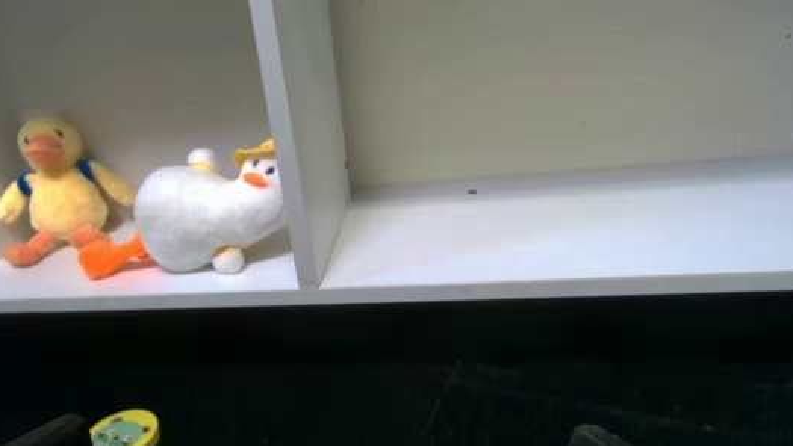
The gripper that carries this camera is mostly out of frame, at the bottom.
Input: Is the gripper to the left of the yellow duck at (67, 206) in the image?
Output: no
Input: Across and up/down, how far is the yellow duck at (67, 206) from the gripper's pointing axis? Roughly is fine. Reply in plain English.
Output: To center the yellow duck at (67, 206) on the tool axis, the gripper moves 23 cm to the left and 7 cm down.
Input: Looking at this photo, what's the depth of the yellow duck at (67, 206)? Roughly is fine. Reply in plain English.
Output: The yellow duck at (67, 206) appears at a camera distance of 42 cm.
